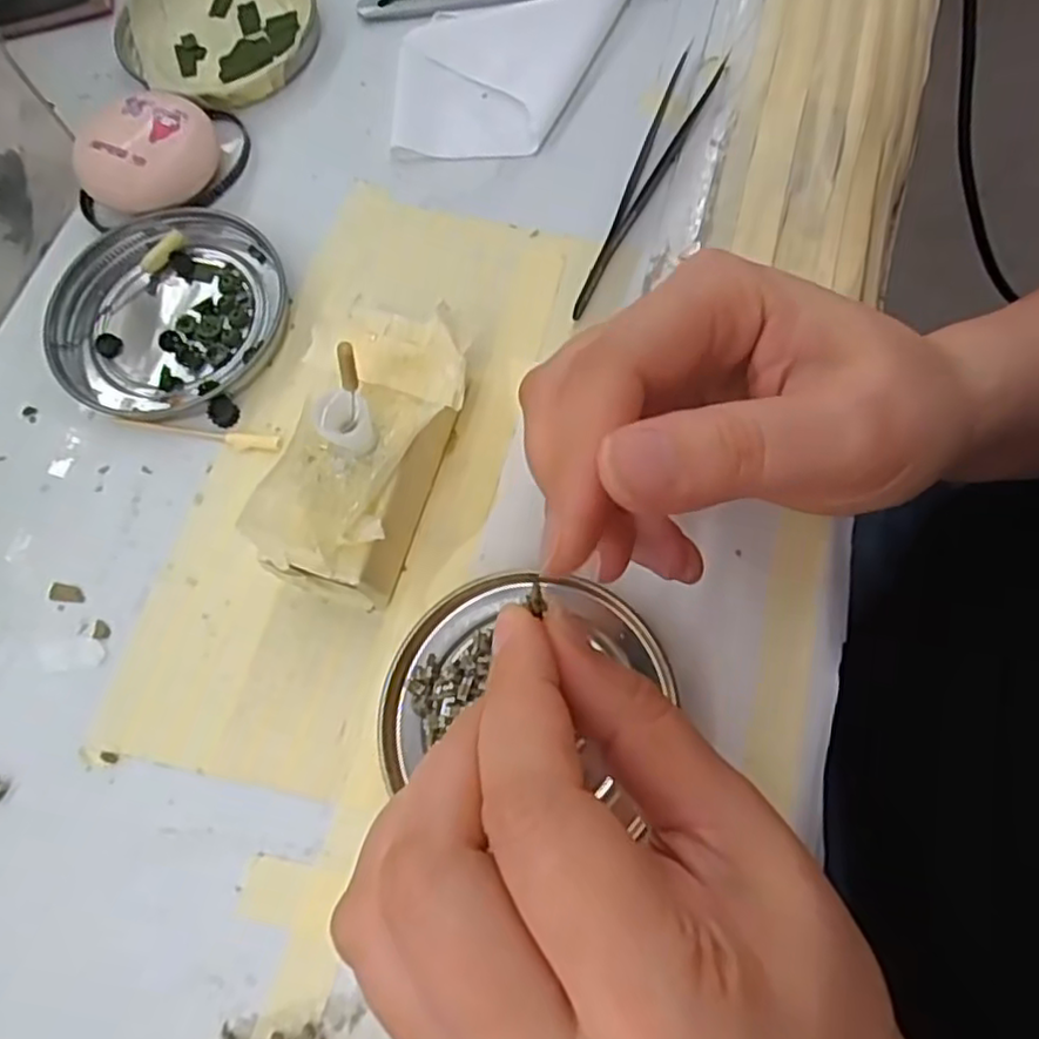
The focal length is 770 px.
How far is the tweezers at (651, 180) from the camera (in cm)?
28.1
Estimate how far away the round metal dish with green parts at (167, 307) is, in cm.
26.6
